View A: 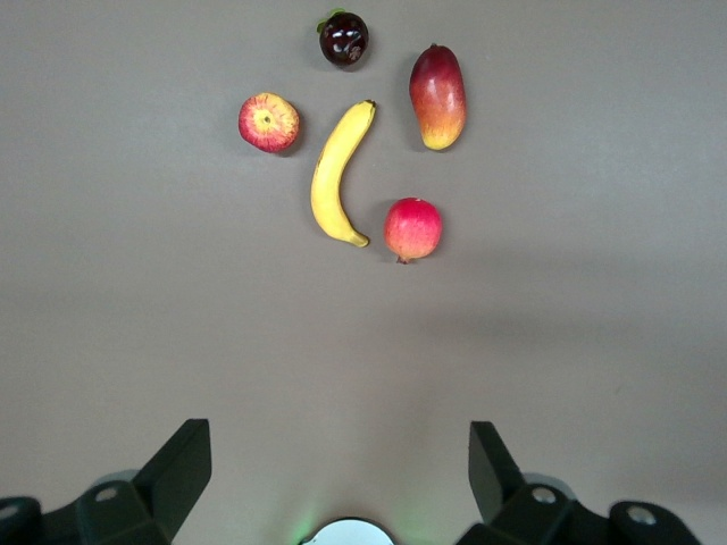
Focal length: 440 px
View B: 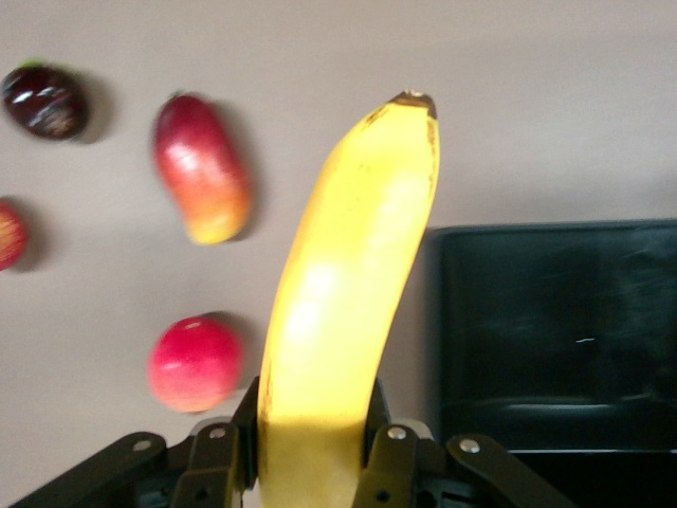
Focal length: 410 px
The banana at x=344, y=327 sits 12 cm from the camera.
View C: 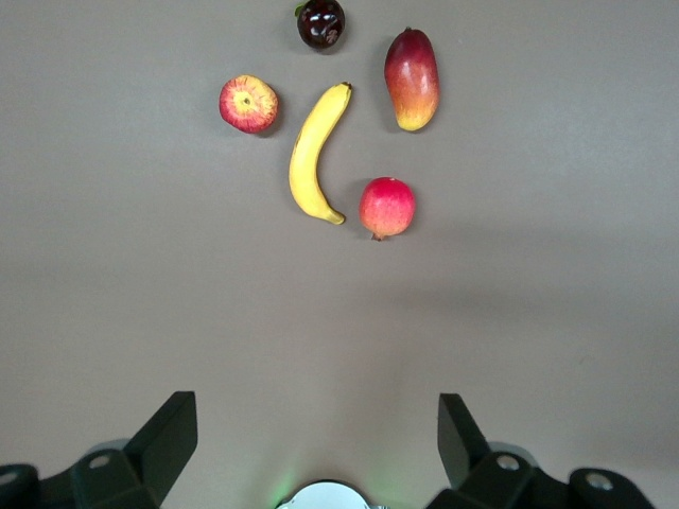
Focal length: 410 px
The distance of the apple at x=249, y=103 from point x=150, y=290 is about 33 cm.
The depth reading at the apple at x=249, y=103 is 52 cm.
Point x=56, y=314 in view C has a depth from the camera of 66 cm.
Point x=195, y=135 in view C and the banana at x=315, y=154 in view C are 18 cm apart.
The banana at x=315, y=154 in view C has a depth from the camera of 56 cm.
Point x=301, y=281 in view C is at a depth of 63 cm.
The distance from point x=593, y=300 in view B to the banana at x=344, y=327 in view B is 34 cm.
